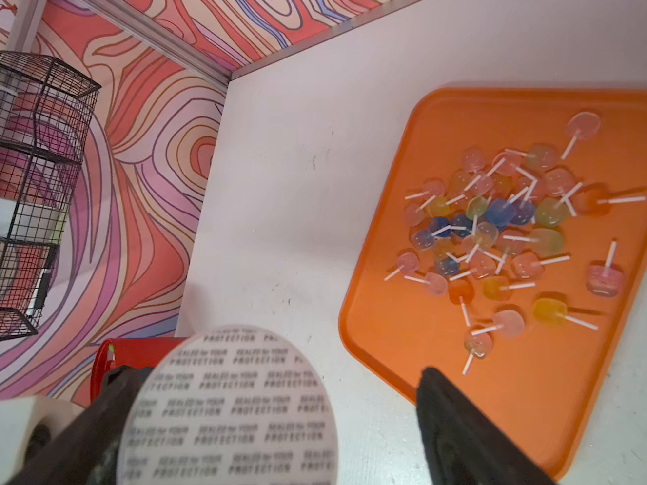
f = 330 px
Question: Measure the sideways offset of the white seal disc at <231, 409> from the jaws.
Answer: Probably 0.013 m left.

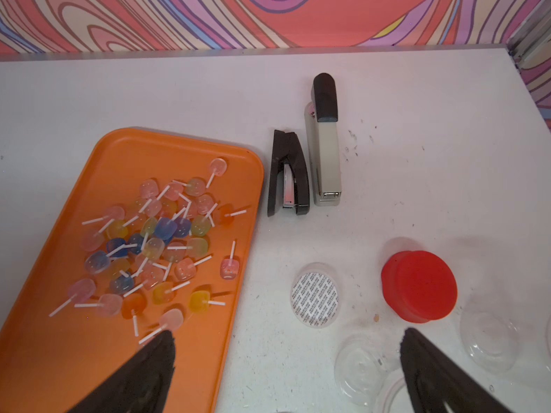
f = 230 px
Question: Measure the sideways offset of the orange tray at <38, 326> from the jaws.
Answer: Probably 0.259 m left.

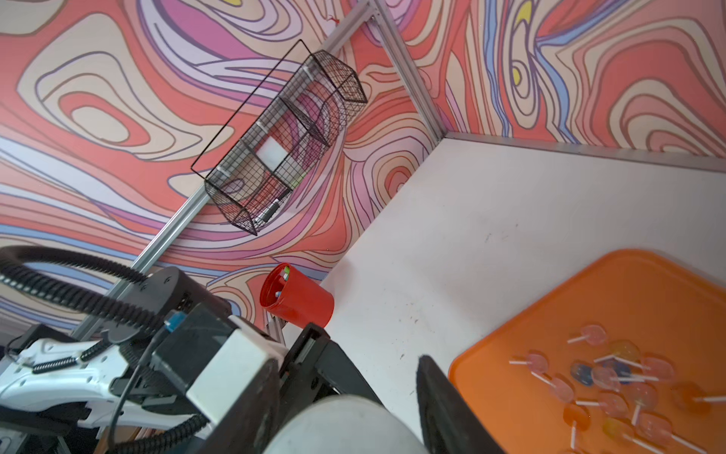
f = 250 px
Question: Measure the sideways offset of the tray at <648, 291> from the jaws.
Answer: Probably 0.361 m right.

